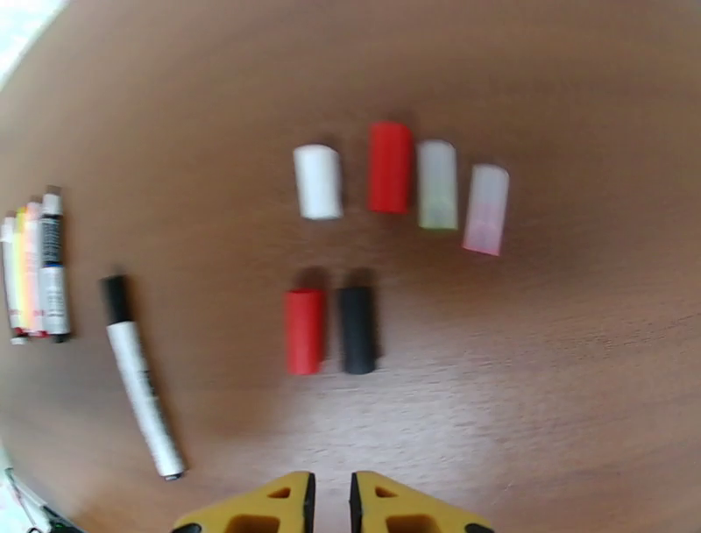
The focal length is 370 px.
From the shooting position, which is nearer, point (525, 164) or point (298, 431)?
point (525, 164)

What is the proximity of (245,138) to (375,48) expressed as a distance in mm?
82

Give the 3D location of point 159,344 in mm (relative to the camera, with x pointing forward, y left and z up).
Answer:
(213, 116, -33)

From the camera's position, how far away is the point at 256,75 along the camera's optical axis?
172 mm

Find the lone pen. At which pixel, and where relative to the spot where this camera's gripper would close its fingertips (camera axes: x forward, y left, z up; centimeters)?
[140,385], offset (11.9, 13.4, -1.1)

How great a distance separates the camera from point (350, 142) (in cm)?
16.3

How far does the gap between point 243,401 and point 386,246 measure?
118mm

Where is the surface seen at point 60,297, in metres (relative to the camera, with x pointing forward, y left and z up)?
(0.234, 0.230, -0.004)

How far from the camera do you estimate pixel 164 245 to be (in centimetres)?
20.2

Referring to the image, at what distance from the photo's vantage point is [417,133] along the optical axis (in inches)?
6.07

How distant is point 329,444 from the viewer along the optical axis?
0.187 meters

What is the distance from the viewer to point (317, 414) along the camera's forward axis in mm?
187

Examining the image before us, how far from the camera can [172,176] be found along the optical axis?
7.67 inches

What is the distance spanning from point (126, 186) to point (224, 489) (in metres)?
0.215

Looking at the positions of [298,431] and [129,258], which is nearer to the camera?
[298,431]

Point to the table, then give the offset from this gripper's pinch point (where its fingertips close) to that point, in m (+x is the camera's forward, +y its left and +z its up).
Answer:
[569,367], offset (0.057, -0.105, 0.013)

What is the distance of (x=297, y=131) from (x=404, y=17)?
0.279 feet

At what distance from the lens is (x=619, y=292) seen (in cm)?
13.5
